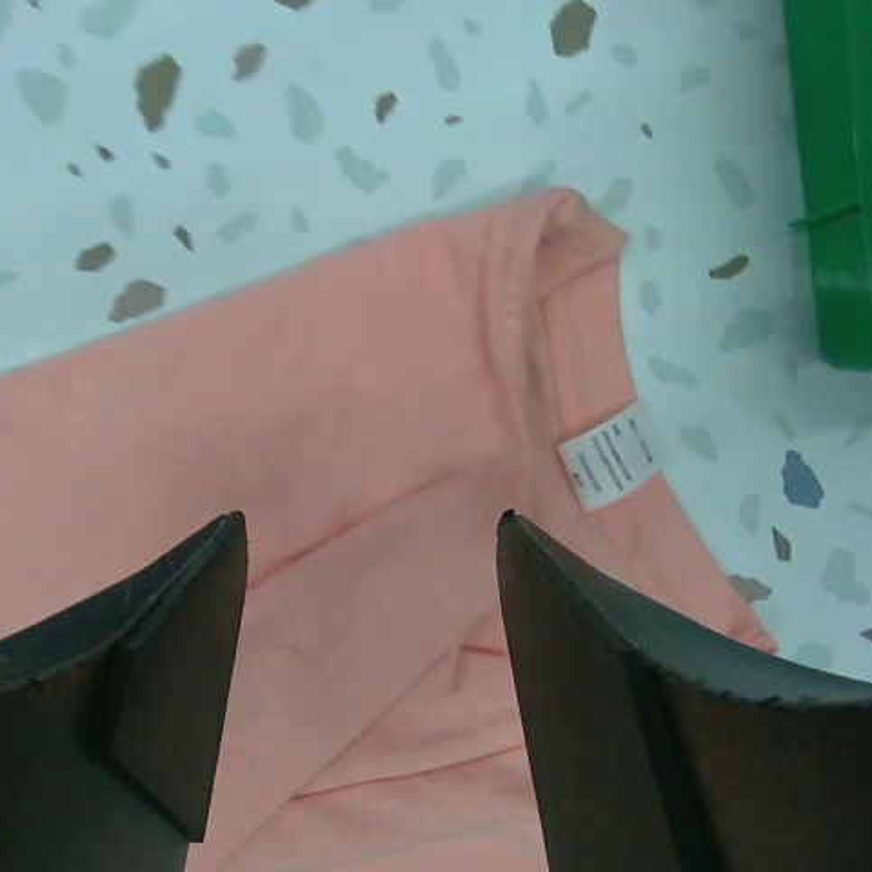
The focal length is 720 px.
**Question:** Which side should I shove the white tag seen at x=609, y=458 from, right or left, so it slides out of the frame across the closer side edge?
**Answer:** Left.

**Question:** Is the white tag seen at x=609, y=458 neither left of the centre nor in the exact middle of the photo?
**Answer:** Yes.

